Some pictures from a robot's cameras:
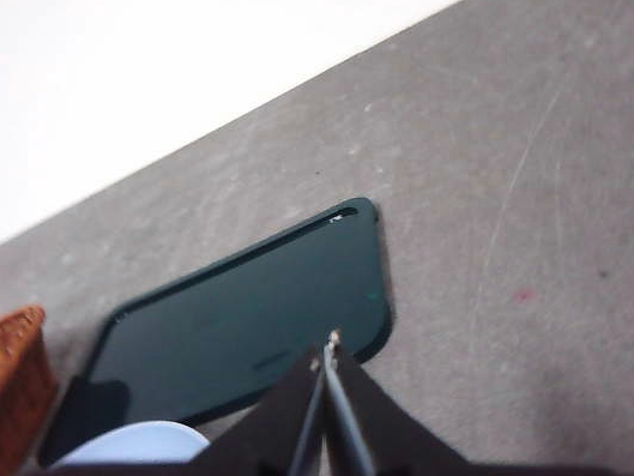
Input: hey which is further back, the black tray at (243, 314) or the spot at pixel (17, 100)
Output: spot at pixel (17, 100)
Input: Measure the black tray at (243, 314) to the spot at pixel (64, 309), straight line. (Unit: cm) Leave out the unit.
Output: 29.0
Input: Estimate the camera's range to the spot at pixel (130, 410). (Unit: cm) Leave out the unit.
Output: 36.4
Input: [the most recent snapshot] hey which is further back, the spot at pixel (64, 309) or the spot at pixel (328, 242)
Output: spot at pixel (64, 309)
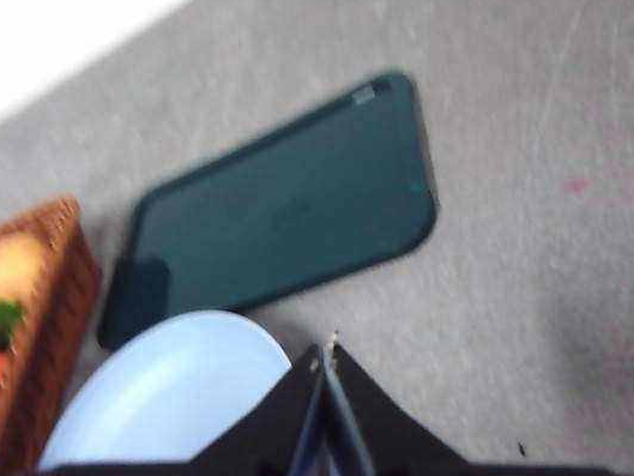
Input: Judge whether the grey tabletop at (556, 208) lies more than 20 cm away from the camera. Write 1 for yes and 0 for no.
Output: 1
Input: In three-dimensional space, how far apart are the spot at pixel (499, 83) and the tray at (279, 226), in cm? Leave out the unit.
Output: 16.9
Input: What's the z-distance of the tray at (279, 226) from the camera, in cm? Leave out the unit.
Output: 37.0
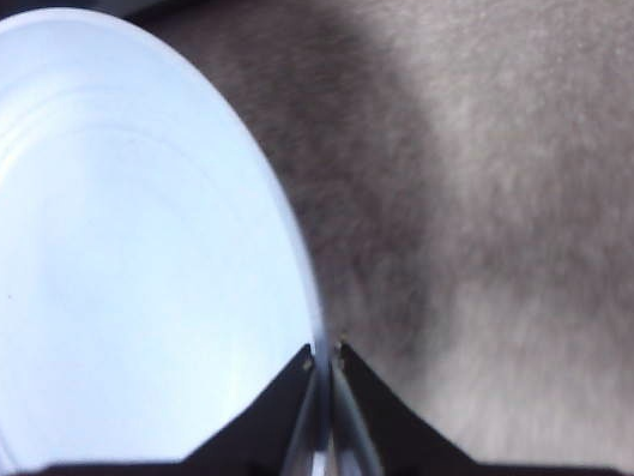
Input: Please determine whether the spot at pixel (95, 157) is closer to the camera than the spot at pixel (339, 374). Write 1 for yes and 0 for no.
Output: 0
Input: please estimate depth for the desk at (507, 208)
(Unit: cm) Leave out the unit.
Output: 15.1
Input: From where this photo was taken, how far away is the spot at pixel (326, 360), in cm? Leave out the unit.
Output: 11.9
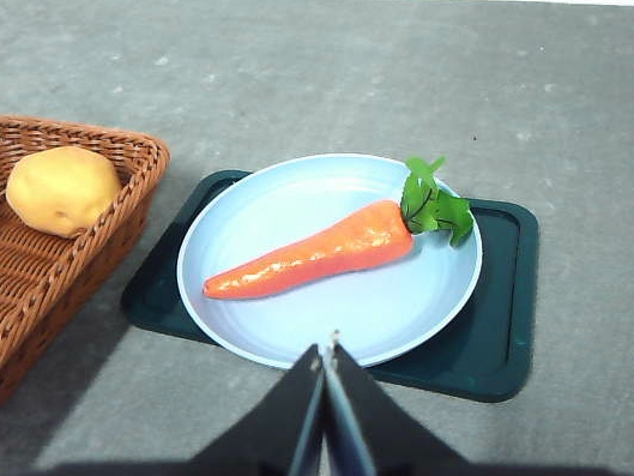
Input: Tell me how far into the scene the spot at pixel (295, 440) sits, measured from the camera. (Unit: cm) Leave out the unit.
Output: 8.4
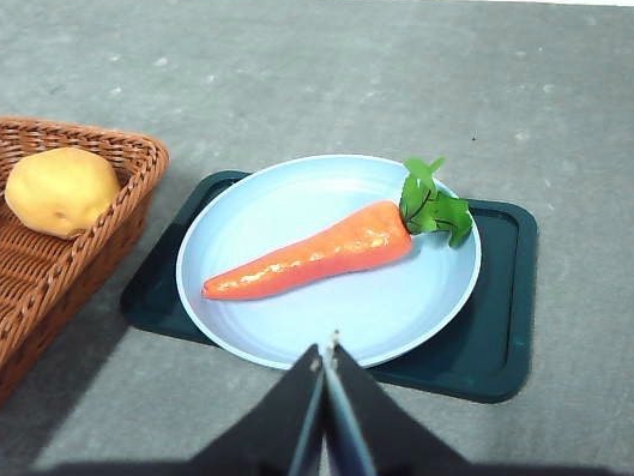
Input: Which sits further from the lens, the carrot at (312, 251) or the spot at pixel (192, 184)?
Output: spot at pixel (192, 184)
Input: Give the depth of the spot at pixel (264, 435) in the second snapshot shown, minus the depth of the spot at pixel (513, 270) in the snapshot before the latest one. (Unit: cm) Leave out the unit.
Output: -27.6
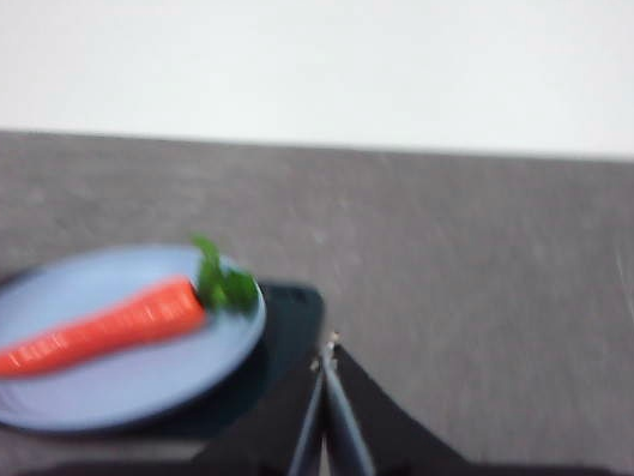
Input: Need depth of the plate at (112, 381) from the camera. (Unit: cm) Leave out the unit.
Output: 35.5
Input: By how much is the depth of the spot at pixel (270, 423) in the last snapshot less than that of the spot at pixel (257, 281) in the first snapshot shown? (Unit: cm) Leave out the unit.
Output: 32.1
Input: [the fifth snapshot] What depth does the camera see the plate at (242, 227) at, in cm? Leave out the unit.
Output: 40.3
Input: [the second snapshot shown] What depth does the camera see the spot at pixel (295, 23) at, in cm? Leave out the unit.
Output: 53.8
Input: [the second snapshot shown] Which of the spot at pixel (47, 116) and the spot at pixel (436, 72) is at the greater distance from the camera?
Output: spot at pixel (47, 116)
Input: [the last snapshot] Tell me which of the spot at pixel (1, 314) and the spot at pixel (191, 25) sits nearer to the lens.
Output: spot at pixel (1, 314)
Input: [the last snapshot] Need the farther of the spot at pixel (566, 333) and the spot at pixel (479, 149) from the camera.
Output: spot at pixel (479, 149)
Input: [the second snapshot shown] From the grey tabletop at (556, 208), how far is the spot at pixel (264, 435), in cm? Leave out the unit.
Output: 23.5
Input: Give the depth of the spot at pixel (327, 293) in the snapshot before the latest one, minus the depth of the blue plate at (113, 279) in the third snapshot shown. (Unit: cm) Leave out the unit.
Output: 17.4
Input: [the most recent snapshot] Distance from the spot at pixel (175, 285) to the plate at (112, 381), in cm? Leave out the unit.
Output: 7.6
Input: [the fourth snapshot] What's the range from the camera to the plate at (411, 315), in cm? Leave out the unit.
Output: 33.7
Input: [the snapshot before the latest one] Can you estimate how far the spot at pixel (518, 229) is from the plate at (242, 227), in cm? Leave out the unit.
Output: 20.0
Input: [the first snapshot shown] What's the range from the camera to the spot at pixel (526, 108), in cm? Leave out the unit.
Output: 41.6
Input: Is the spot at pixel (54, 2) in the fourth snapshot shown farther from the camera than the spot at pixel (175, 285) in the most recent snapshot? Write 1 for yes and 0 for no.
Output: 1
